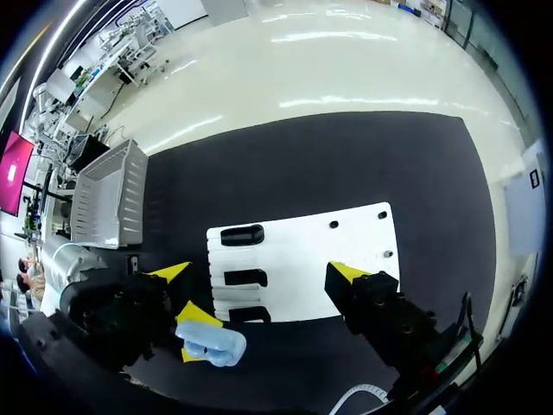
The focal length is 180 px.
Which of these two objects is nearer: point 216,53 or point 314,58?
point 314,58

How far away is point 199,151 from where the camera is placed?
0.339m

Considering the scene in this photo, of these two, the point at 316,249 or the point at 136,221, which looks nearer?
the point at 316,249

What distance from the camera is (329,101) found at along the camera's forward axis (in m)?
1.137

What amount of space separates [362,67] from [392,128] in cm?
153.3

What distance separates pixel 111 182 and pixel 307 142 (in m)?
0.542

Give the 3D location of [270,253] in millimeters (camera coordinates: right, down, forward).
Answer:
(6, 75, 258)

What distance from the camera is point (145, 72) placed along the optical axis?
6.845 feet

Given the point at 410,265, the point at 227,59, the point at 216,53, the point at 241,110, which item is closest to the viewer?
the point at 410,265

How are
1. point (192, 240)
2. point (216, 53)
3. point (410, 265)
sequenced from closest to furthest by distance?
1. point (410, 265)
2. point (192, 240)
3. point (216, 53)

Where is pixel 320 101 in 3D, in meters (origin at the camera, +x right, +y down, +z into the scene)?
(0.402, -0.734, 1.155)

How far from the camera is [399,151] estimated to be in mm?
257

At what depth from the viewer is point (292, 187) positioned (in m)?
0.281

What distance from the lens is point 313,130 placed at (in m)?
0.300

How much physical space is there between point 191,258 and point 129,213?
0.168 meters

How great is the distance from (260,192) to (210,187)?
0.092m

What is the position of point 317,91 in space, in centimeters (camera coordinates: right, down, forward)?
(39.7, -85.4, 118.9)

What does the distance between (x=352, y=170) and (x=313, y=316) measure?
0.233m

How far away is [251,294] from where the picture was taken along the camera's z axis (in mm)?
248

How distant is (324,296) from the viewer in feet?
0.745

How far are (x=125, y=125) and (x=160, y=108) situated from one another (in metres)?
0.704

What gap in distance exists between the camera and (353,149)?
0.905 ft

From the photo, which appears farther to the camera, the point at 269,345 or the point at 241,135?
the point at 241,135
